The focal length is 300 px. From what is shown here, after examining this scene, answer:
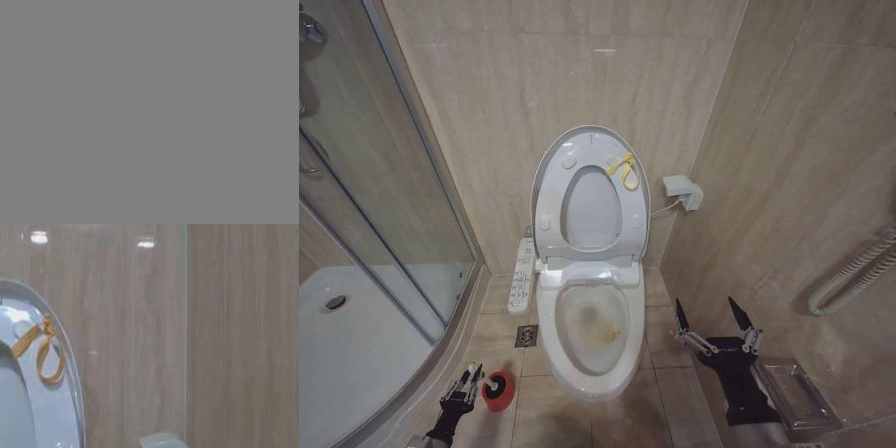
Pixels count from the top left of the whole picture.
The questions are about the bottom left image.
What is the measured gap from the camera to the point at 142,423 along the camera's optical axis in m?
0.83

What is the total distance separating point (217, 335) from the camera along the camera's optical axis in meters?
0.70

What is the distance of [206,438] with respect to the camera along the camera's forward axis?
733 mm

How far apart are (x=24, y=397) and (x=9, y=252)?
41.3 cm

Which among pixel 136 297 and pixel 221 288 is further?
pixel 136 297

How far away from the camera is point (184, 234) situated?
3.085ft

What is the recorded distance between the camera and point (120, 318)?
87.1 centimetres

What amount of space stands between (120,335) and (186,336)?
0.621 ft

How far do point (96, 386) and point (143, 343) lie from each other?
0.530 ft

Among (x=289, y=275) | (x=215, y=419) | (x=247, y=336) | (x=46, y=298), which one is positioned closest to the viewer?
(x=289, y=275)

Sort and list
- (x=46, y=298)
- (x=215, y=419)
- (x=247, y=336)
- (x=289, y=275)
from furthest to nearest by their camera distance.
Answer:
(x=46, y=298)
(x=215, y=419)
(x=247, y=336)
(x=289, y=275)

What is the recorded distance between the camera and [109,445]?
2.658 ft

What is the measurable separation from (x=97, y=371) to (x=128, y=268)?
242 mm

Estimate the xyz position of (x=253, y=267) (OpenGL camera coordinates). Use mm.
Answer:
(174, 86, -565)

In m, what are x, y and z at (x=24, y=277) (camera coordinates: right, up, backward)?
(-0.360, 0.130, -0.838)

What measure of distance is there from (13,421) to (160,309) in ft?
1.60

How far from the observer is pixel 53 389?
0.53 meters

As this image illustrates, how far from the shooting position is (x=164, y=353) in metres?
0.88

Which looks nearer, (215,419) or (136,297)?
(215,419)

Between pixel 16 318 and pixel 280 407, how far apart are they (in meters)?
0.48

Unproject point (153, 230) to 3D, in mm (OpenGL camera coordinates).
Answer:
(7, 233, -925)

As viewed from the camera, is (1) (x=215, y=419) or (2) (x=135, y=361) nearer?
(1) (x=215, y=419)

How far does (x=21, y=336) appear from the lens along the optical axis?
55.6cm
